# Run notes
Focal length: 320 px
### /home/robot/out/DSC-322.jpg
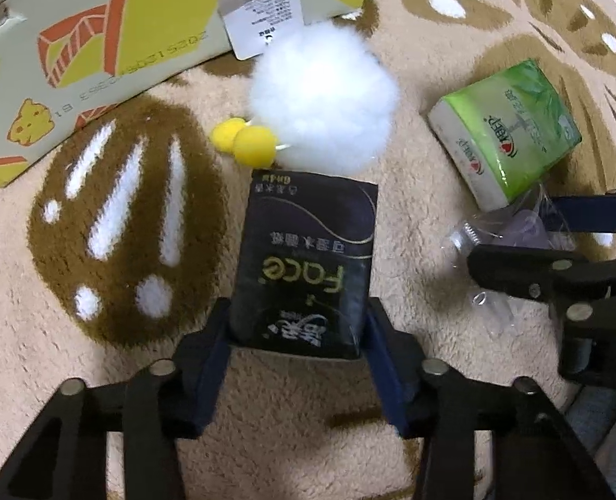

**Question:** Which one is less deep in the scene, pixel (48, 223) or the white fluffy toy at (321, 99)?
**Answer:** The white fluffy toy at (321, 99) is closer to the camera.

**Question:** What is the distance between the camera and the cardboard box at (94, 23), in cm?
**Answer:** The camera is 7.6 centimetres from the cardboard box at (94, 23).

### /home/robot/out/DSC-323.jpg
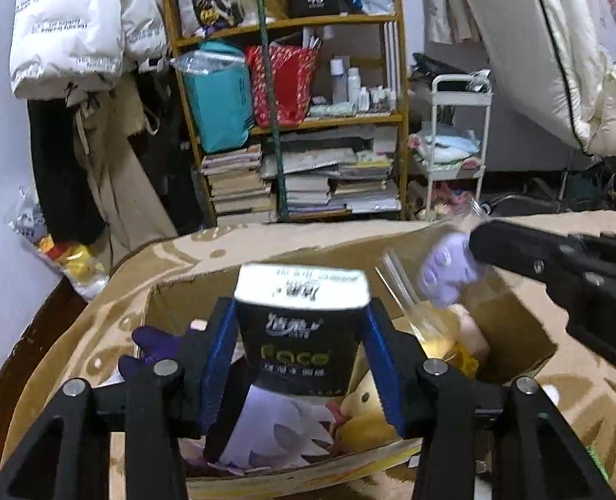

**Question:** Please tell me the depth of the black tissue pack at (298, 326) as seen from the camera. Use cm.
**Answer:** Depth: 10.6 centimetres.

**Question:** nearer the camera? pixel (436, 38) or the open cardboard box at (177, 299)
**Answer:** Going with the open cardboard box at (177, 299).

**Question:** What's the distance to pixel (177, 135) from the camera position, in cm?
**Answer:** 97.6 centimetres.

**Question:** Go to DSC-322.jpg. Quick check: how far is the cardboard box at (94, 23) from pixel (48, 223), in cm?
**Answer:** Roughly 9.7 centimetres.

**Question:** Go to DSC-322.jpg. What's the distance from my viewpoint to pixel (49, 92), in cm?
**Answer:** It's about 9.0 centimetres away.

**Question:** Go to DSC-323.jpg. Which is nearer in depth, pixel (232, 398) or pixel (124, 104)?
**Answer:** Closer: pixel (232, 398)

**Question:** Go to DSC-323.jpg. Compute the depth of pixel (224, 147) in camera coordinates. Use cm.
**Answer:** That's 91.3 centimetres.

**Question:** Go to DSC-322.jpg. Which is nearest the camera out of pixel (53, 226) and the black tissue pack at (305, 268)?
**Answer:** That would be the black tissue pack at (305, 268).

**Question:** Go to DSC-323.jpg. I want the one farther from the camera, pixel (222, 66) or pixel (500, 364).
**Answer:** Pixel (222, 66) is farther.

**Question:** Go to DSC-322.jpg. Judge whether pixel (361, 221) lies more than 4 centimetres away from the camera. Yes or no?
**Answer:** yes

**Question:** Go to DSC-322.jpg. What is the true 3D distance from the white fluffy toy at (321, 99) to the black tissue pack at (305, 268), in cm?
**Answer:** 5.4 centimetres

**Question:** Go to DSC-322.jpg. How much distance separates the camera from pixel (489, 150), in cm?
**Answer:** Close to 10.9 centimetres.

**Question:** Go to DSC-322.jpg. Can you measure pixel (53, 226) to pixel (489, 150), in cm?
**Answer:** About 19.9 centimetres apart.

